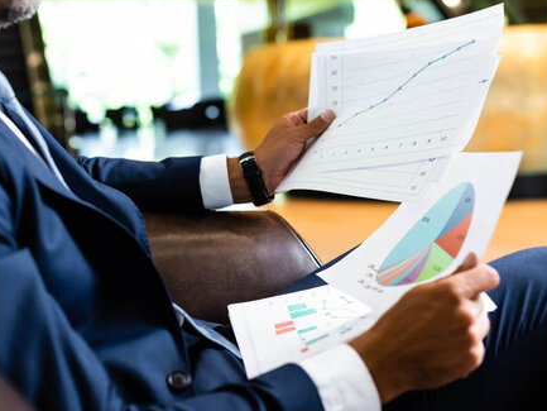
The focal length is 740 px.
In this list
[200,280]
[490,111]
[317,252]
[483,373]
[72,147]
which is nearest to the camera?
[483,373]

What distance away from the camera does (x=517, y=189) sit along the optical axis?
4.35m

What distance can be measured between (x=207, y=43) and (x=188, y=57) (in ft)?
1.00

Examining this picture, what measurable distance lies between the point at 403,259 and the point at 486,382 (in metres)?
0.15

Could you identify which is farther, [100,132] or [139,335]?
[100,132]

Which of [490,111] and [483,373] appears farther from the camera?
[490,111]

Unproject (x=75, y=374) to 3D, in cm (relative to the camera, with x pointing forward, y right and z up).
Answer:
(59, -16, -13)

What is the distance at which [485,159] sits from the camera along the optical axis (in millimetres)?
724

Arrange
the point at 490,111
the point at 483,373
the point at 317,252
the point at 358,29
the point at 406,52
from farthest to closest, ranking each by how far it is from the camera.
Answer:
1. the point at 358,29
2. the point at 490,111
3. the point at 317,252
4. the point at 406,52
5. the point at 483,373

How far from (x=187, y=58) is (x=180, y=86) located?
35 centimetres

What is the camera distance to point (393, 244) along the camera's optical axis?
83 centimetres

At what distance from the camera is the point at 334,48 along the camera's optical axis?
1.06m

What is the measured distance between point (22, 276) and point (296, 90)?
368cm

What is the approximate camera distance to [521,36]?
4018 mm

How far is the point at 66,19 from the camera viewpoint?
8.83 m

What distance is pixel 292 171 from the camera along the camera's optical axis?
1.15 metres

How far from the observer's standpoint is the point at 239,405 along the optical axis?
62cm

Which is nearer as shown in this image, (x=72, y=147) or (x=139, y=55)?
(x=72, y=147)

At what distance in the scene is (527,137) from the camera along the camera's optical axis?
395 cm

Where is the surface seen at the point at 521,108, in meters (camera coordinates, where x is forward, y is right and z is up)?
(3.91, 1.32, 0.52)

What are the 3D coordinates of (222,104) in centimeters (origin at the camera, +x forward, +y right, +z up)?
(956, -65, 130)

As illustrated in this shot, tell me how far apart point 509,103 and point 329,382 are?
355 cm

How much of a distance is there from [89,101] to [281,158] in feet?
26.9
